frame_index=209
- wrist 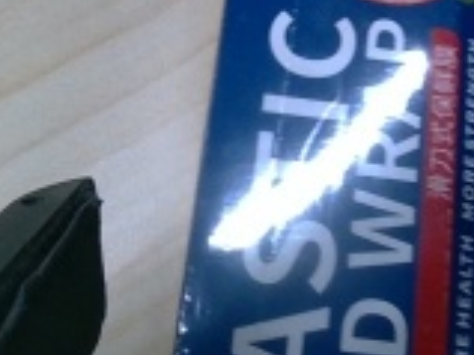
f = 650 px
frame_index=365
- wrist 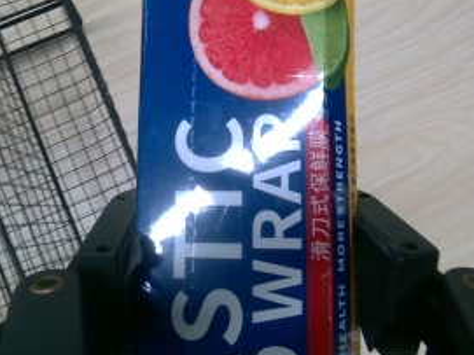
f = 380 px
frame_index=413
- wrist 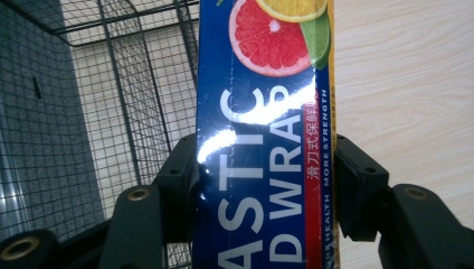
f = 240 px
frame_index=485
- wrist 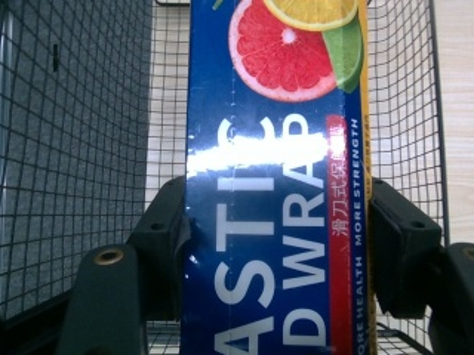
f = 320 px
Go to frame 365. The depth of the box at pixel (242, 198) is 8.0 cm.
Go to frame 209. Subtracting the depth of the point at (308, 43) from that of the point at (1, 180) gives 4.4 cm.
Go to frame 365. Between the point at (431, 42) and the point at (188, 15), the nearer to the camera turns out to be the point at (188, 15).
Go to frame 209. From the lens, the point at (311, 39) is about 10.4 cm away.
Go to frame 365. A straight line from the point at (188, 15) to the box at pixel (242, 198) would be 4.3 cm long.
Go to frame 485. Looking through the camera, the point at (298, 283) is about 7.8 cm away.
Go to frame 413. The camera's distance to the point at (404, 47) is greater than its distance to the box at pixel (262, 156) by 31.0 cm.
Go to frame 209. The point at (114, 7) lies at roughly 15.9 cm from the camera.
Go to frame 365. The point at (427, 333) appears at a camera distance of 7.5 cm.
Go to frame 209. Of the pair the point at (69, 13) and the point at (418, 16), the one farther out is the point at (69, 13).
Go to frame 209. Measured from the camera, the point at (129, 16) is 15.9 cm away.
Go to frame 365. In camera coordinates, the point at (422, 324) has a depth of 7.6 cm.
